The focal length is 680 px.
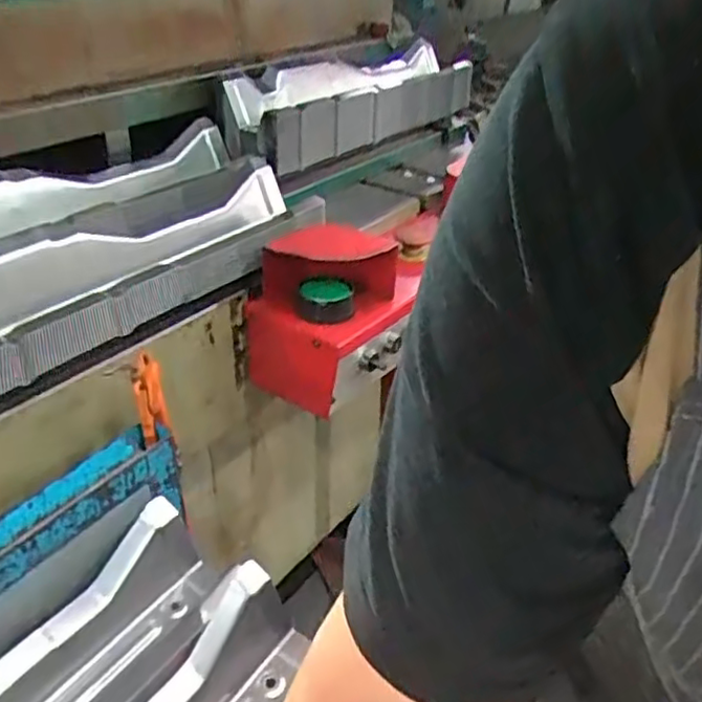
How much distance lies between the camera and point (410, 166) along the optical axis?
1363 millimetres

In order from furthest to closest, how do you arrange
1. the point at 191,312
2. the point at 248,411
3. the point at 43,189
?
the point at 248,411, the point at 43,189, the point at 191,312

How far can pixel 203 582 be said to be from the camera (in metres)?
0.714

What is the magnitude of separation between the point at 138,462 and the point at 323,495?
812mm

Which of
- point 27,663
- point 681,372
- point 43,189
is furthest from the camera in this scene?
point 43,189

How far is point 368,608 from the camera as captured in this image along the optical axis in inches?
10.59

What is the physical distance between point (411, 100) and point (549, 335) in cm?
122.8

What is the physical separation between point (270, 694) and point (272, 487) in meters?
0.680

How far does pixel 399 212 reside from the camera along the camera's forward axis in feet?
3.804

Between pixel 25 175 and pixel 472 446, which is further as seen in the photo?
pixel 25 175

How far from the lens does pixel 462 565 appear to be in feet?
0.773

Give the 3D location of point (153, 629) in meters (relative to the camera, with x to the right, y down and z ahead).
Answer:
(-0.192, 0.270, 0.662)

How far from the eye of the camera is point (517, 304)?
0.645 feet

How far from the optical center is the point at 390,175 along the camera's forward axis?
52.15 inches

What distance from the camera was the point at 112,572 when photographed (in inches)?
25.92

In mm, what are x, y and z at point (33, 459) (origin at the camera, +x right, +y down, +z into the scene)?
(-334, 114, 716)

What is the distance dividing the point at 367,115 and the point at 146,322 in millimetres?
651

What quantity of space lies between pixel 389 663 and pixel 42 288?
64.3 centimetres

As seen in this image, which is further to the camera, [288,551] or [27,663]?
[288,551]

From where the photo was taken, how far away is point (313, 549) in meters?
1.488

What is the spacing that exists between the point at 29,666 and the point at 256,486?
0.669 metres

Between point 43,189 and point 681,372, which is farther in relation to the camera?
point 43,189

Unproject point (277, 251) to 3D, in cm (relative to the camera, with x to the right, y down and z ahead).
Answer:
(-9.3, -12.4, 85.5)
